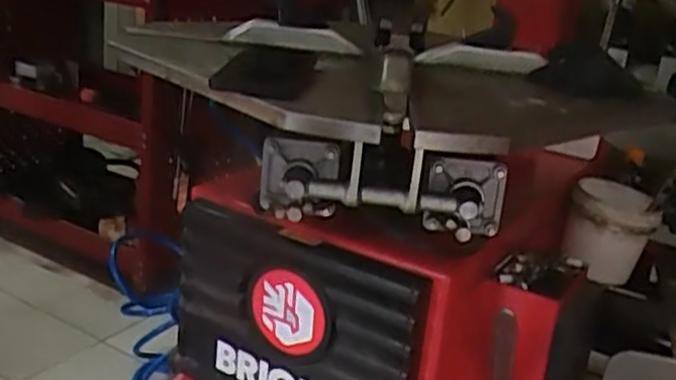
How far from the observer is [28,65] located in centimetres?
181.6

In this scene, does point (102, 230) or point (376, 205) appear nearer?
point (376, 205)

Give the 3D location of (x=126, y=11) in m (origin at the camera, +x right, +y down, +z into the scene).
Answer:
(-0.433, -0.365, 1.535)

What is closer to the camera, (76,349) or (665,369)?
(665,369)

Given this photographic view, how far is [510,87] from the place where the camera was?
0.871 m

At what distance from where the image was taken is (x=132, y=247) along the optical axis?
1567 mm

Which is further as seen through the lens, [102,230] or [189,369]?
[102,230]

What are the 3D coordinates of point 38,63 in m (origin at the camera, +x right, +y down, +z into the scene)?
(-0.709, -0.300, 1.775)

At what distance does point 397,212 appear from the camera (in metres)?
0.741

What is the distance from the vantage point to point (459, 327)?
2.712ft

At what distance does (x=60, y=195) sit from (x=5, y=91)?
338 mm

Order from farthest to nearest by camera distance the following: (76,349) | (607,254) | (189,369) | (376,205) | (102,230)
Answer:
(102,230)
(76,349)
(607,254)
(189,369)
(376,205)

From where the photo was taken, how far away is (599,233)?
1054mm

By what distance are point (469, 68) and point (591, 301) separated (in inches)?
12.52

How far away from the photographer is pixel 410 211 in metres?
0.735

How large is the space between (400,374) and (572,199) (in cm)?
45.4

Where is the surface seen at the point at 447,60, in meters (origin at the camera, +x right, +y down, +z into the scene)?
(0.130, -0.155, 0.892)

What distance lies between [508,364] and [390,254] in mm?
179

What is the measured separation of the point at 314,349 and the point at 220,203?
0.659 feet

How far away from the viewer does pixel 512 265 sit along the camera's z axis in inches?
34.30

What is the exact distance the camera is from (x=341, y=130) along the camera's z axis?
0.604 m

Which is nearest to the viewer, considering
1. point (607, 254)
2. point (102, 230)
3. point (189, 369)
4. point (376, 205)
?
point (376, 205)

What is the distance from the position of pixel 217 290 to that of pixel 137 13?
81.6 cm
